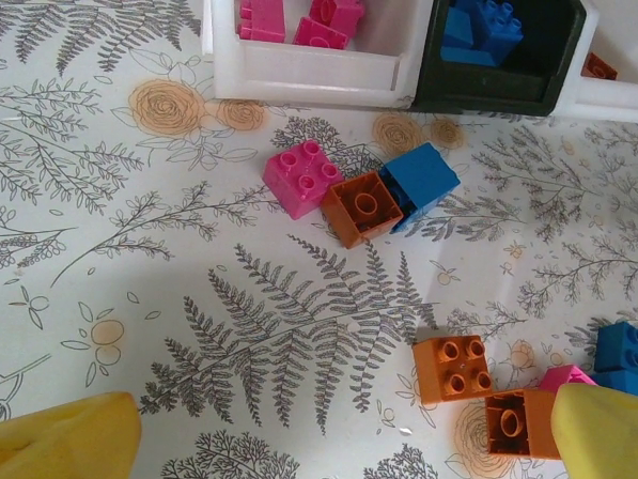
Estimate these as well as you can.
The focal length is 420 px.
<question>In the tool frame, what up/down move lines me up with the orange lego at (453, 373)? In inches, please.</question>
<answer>The up/down move of the end effector in its own frame that lines it up with the orange lego at (453, 373) is 2.8 in down.</answer>
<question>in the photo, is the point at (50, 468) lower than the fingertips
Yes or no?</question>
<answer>Yes.</answer>
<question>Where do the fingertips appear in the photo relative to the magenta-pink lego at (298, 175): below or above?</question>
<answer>The fingertips appear below the magenta-pink lego at (298, 175) in the photo.</answer>
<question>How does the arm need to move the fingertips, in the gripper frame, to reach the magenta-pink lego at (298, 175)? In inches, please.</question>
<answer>0.9 in left, 0.5 in up and 5.9 in forward in the hand's frame.</answer>
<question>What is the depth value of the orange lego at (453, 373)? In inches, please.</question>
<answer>Depth: 8.2 in.</answer>
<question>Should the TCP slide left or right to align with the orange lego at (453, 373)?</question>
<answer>Right, that's it.</answer>
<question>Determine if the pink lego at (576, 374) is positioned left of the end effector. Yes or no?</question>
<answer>no</answer>
